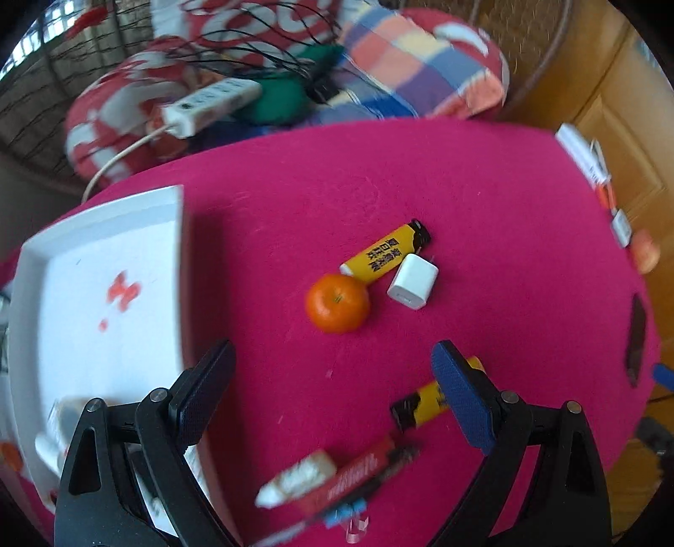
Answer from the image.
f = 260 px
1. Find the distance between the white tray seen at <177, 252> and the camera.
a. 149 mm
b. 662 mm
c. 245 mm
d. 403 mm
a. 149 mm
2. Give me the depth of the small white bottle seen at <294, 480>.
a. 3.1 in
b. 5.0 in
b. 5.0 in
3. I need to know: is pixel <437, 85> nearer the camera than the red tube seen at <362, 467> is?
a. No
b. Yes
a. No
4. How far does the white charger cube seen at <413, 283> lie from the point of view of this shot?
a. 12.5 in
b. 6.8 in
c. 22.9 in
b. 6.8 in
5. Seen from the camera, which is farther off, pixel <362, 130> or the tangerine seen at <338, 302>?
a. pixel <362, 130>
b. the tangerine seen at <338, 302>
a. pixel <362, 130>
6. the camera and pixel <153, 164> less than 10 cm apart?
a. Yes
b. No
b. No
